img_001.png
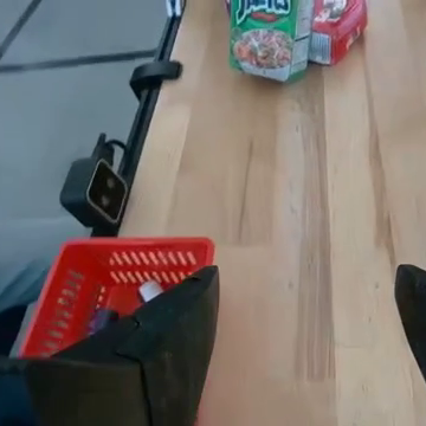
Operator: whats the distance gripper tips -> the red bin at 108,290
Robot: Approx. 237 millimeters
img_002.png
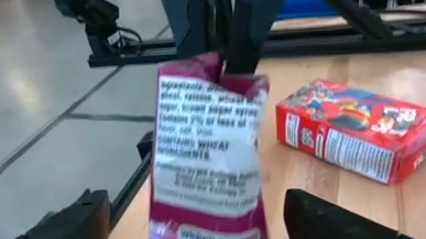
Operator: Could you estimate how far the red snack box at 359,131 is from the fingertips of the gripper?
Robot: Approx. 253 millimeters
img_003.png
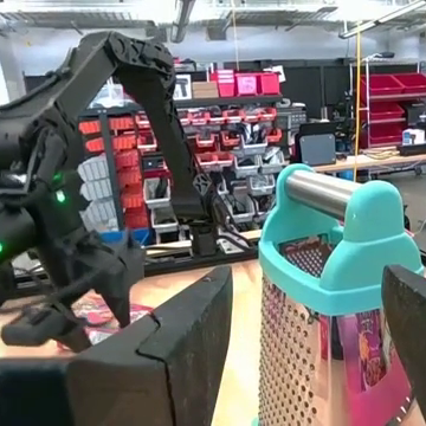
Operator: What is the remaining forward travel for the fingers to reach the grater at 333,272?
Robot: Approx. 86 millimeters
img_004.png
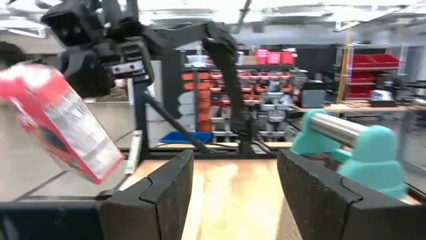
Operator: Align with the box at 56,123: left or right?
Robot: Left
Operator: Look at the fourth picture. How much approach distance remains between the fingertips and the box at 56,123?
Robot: Approx. 81 millimeters
